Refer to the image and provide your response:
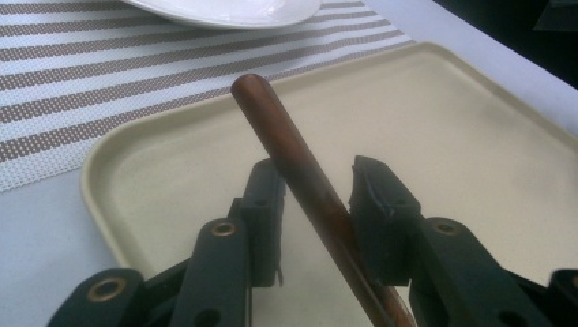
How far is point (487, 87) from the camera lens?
32.4cm

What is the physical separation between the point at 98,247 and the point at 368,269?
0.342 feet

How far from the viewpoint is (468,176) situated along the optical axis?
219 mm

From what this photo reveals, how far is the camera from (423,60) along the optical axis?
1.066ft

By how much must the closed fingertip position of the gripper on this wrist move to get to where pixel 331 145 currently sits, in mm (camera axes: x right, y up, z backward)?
(18, 20, -79)

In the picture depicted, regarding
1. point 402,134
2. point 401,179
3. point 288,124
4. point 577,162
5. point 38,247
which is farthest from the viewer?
point 577,162

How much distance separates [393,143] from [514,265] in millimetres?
104

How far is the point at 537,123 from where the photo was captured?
1.006 feet

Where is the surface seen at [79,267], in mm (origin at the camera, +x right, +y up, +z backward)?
(-79, -39, -111)

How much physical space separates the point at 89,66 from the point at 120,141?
71 millimetres

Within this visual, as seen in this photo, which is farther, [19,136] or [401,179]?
[401,179]

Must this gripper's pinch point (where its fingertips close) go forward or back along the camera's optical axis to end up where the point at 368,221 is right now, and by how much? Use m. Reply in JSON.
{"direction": "back", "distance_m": 0.031}

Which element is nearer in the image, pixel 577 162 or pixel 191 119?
pixel 191 119

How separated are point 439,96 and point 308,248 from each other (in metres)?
0.224

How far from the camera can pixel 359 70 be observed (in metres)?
0.260

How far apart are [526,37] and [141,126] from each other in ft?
2.133

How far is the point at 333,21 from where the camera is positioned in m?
0.323

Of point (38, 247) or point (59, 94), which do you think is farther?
point (59, 94)

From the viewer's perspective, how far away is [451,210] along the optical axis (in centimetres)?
19.0

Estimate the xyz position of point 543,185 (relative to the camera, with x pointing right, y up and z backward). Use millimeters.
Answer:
(211, -19, -244)

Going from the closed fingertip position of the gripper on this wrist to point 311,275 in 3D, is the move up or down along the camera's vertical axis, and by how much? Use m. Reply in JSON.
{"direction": "down", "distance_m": 0.043}

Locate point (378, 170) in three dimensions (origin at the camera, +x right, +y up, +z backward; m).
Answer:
(0.028, -0.002, -0.093)

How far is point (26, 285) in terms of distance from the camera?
10.3cm

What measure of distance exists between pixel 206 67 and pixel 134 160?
0.307ft

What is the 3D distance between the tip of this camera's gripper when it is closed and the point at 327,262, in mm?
48

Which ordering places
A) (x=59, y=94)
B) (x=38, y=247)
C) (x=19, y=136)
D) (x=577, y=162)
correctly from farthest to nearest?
1. (x=577, y=162)
2. (x=59, y=94)
3. (x=19, y=136)
4. (x=38, y=247)

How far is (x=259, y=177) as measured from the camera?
3.51 inches
